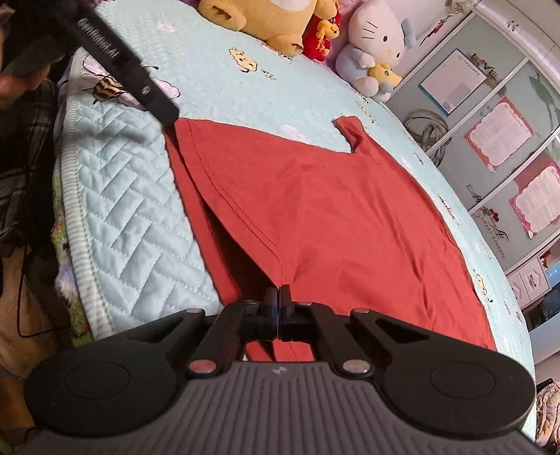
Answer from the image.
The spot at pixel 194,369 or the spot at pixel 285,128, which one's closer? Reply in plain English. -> Between the spot at pixel 194,369 and the spot at pixel 285,128, the nearer to the camera turns out to be the spot at pixel 194,369.
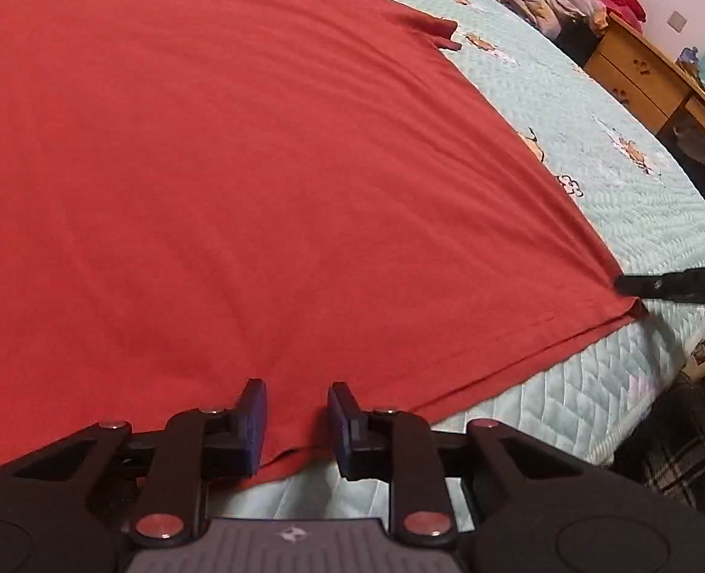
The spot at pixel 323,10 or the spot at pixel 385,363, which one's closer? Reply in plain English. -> Between the spot at pixel 323,10 and the spot at pixel 385,363, the nearer to the camera turns out to be the spot at pixel 385,363.
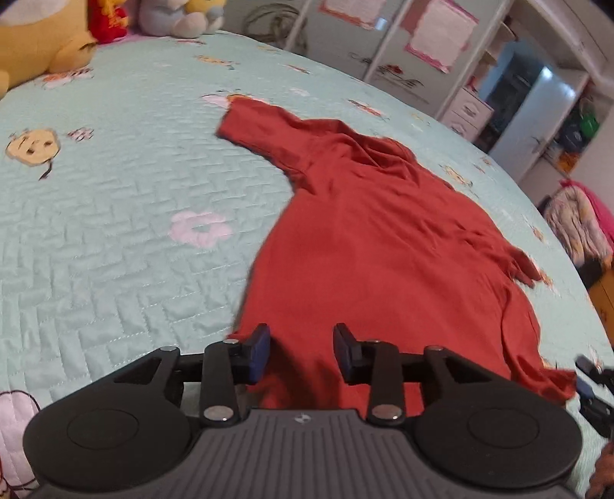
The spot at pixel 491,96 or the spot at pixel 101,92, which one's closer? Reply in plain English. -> Between the spot at pixel 491,96 and the spot at pixel 101,92, the nearer to the camera turns out to be the spot at pixel 101,92.
